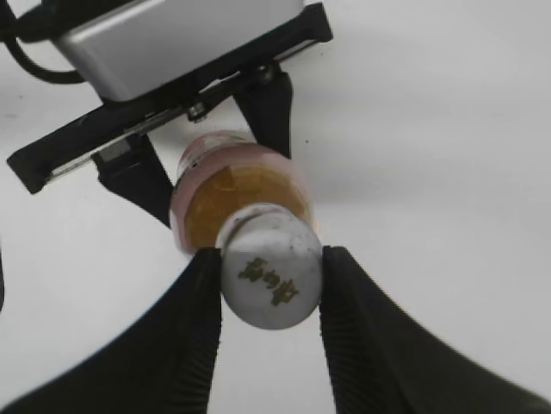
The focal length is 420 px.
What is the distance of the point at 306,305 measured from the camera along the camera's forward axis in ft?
0.344

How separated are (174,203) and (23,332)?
0.764ft

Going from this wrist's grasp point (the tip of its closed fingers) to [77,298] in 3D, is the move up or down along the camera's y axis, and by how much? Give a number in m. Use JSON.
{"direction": "down", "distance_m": 0.057}

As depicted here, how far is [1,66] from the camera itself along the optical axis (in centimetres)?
29.0

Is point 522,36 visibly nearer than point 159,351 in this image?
No

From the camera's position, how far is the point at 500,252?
1.295 feet

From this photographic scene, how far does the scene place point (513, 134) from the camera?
1.239 ft

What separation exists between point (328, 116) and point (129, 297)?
8.39 inches

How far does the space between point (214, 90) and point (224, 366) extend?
10.06 inches

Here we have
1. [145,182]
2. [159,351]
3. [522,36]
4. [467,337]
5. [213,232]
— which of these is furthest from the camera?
[467,337]

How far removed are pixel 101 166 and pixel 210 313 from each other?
0.117 metres

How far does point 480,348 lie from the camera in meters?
0.407

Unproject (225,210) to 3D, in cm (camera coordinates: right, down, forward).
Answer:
(-2.0, 0.7, 16.1)

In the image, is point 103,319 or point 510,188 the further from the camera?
point 510,188

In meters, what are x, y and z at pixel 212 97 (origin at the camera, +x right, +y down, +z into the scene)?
(-0.029, -0.042, 0.187)

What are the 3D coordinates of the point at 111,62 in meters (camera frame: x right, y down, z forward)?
(-0.042, -0.033, 0.108)

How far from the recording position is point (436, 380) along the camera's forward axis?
0.062 m

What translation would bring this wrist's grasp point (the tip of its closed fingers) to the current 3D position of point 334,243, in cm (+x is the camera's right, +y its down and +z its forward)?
(5.0, 1.9, 24.0)

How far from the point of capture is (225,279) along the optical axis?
0.109m

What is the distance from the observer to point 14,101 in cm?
29.5

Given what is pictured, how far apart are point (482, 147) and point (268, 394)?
0.285 meters

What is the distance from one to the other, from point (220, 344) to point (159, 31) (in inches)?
11.75

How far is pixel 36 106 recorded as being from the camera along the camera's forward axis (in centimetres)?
29.8

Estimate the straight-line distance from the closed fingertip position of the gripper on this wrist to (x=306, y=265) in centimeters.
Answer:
2.1

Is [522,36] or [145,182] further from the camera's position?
[522,36]

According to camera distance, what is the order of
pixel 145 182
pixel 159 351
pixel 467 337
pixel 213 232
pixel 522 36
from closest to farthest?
pixel 159 351
pixel 213 232
pixel 145 182
pixel 522 36
pixel 467 337

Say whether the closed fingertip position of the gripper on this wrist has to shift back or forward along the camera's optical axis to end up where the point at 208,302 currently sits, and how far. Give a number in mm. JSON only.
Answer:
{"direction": "back", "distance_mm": 25}
